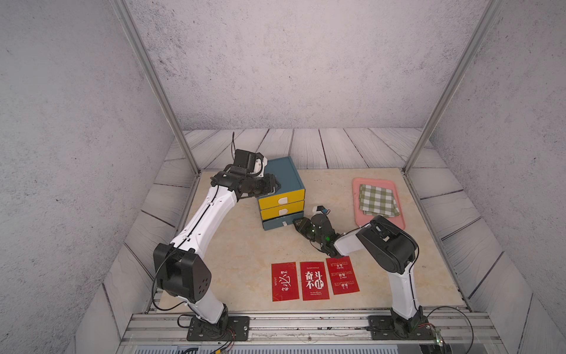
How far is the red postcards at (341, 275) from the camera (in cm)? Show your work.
Edges: (329, 278), (353, 272)
Actual size ≈ 10.0 cm
Apparent size = √((353 − 329)² + (278 − 272)²) = 25 px
Focal length ≈ 220 px
Distance = focal length × actual size ÷ apparent size = 220 × 10.0 ÷ 25 = 88.0 cm
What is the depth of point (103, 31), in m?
0.655
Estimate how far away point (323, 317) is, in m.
0.780
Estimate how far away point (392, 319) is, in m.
0.685
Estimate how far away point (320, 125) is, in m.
1.070
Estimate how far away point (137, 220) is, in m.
0.793
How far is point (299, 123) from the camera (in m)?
1.063
